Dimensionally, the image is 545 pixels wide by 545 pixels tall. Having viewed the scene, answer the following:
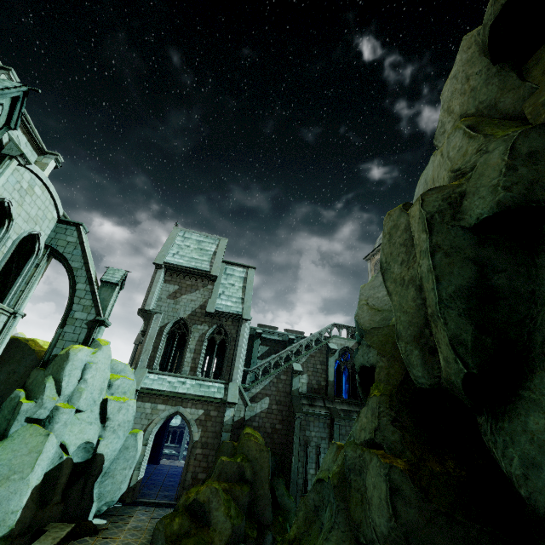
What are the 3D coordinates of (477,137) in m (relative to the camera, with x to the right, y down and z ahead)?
(4.81, -3.17, 6.40)

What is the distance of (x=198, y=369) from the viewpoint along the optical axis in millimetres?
21016

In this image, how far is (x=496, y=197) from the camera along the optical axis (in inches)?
212

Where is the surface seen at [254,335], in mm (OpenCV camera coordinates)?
(-1759, 6015, 26188)

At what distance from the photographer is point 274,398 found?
72.6ft

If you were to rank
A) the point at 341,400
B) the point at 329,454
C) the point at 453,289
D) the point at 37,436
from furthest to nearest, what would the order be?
the point at 341,400
the point at 37,436
the point at 329,454
the point at 453,289

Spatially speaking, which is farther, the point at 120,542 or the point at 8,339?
the point at 8,339

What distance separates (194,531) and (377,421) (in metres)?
10.8

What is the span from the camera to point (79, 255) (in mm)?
17156

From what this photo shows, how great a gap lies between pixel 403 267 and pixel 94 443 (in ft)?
54.3

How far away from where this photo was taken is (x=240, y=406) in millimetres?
20641

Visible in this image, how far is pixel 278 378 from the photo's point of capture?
22.8 meters

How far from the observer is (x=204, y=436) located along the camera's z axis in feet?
61.5

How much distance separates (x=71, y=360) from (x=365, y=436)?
13.8 m

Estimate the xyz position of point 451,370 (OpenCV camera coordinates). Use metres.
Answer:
(3.56, 1.95, 5.41)

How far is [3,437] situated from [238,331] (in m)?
14.3

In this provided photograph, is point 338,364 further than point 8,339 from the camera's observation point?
Yes

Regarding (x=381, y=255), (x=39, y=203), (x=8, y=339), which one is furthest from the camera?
(x=39, y=203)

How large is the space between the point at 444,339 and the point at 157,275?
21908 mm

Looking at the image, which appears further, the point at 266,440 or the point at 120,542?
the point at 266,440

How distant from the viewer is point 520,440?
4605mm

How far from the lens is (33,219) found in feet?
51.5

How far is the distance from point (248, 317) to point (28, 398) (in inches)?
558
